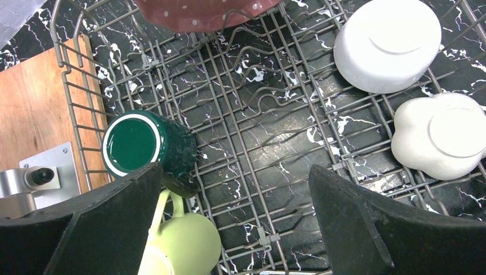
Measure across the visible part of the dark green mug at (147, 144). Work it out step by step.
Physical span ≈ 11.0 cm
Edge pixels: (103, 142), (196, 147)
Span in the image = √((196 − 103)² + (147 − 142)²) = 93 px
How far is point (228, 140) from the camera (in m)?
0.338
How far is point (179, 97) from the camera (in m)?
0.359
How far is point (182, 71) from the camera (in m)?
0.366
